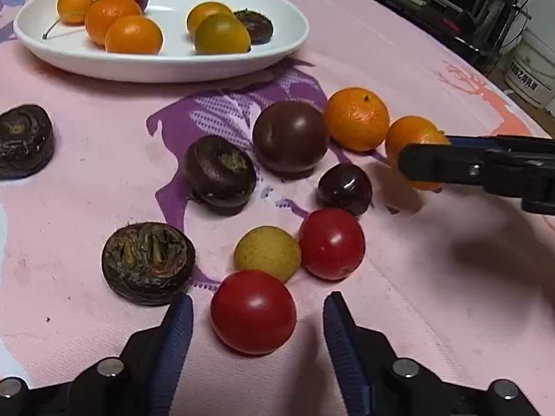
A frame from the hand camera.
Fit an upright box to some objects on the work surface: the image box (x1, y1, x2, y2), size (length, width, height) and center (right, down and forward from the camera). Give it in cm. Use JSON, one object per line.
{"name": "red tomato", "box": [210, 270, 296, 355], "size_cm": [2.8, 2.4, 2.5], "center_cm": [-1.0, 4.1, 12.1]}
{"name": "red tomato", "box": [298, 207, 366, 281], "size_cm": [2.8, 2.5, 2.3], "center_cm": [2.1, 1.8, 15.1]}

